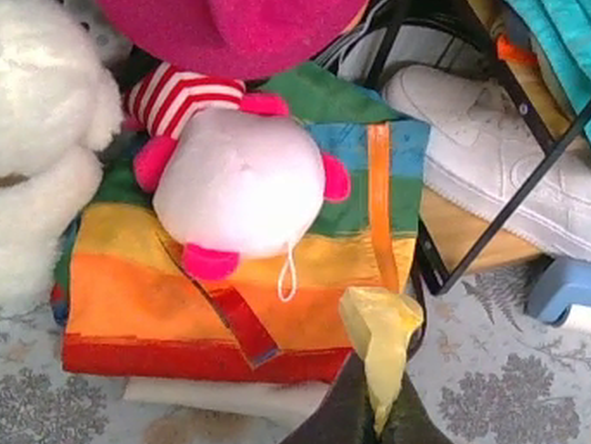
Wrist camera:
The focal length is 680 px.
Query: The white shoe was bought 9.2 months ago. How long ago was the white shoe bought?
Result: The white shoe was bought 9.2 months ago.
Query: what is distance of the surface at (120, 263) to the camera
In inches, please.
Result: 18.9 inches.
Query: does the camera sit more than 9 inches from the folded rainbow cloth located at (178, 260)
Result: Yes.
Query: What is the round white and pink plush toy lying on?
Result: It is lying on a folded rainbow-striped cloth item.
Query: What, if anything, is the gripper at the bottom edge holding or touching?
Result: It is holding a crumpled, pale yellow piece of thin material.
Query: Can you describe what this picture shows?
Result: A cluttered patterned surface holds a round plush toy on a rainbow-striped cloth item, with a fluffy white plush, a bright pink hat, a white shoe and a gripper holding something pale yellow around it.
